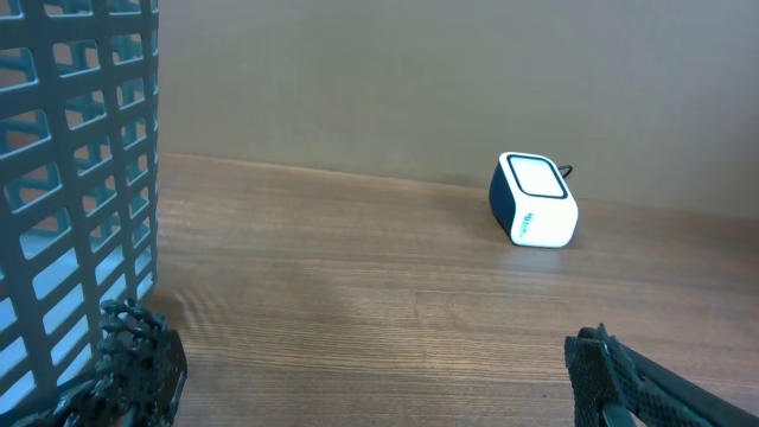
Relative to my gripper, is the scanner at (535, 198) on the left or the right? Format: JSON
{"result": "right"}
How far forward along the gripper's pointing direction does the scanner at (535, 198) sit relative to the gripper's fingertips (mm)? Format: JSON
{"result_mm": 375}
